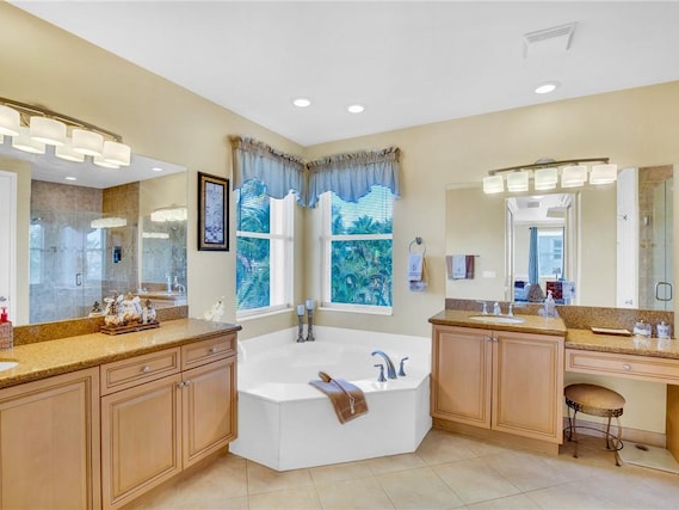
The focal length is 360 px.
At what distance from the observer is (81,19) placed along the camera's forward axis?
6.16ft

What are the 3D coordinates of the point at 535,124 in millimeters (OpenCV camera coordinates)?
(1589, -1059, 2987)

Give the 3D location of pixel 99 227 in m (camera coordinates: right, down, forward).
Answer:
(-1.48, -0.17, 2.17)

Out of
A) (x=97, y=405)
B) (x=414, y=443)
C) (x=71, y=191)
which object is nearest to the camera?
(x=97, y=405)

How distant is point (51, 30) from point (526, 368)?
3574 millimetres

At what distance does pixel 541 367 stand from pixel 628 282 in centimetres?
97

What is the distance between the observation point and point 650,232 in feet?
8.73

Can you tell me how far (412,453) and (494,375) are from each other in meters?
0.81

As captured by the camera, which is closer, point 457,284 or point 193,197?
point 193,197

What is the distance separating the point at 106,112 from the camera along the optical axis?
2.18 metres

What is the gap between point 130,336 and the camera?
210cm

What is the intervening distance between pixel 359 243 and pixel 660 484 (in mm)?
2807

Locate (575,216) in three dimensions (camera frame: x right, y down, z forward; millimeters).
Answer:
(1855, -300, 2899)

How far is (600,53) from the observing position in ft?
7.37

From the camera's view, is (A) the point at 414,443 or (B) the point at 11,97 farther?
(A) the point at 414,443

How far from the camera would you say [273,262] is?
3.85 meters

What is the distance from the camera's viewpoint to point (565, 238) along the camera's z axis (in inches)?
115

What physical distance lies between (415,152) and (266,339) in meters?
2.31

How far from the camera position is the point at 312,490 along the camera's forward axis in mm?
2085

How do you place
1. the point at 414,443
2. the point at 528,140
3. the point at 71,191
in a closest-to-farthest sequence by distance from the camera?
the point at 71,191 < the point at 414,443 < the point at 528,140

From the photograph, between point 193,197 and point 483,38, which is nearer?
point 483,38

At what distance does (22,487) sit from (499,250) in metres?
3.31

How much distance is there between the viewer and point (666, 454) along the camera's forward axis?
251cm
